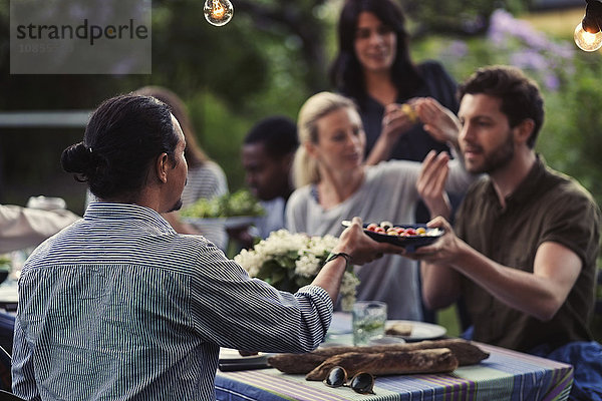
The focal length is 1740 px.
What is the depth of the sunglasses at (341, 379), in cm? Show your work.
Edges: (323, 380), (374, 392)
Actual span ≈ 14.6 cm
Apparent span = √((374 − 323)² + (392 − 380)²) = 52 px
Depth = focal length × actual span ÷ apparent span = 1740 × 14.6 ÷ 52 = 488.5 cm
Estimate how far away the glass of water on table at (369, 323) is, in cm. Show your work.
Edges: (367, 301), (367, 344)
Actual span ≈ 14.8 cm
Apparent span = 344 − 301 = 43 px
Depth = focal length × actual span ÷ apparent span = 1740 × 14.8 ÷ 43 = 598.9 cm
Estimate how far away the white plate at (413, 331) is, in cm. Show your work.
Edges: (385, 328), (446, 334)
Actual span ≈ 21.8 cm
Apparent span = √((446 − 385)² + (334 − 328)²) = 61 px
Depth = focal length × actual span ÷ apparent span = 1740 × 21.8 ÷ 61 = 621.8 cm
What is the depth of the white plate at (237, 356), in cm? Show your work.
Edges: (219, 354), (265, 353)
Actual span ≈ 14.6 cm
Apparent span = √((265 − 219)² + (354 − 353)²) = 46 px
Depth = focal length × actual span ÷ apparent span = 1740 × 14.6 ÷ 46 = 552.3 cm
